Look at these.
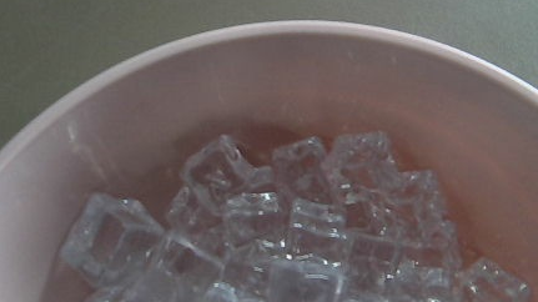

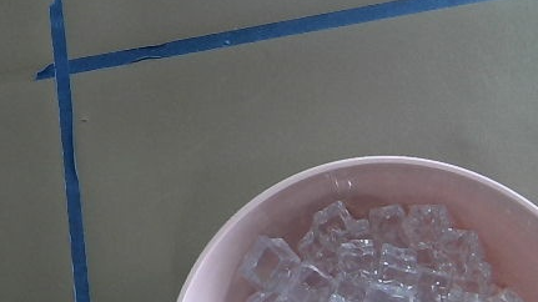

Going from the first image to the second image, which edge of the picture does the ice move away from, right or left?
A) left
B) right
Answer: A
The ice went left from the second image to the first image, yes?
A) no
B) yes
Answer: B
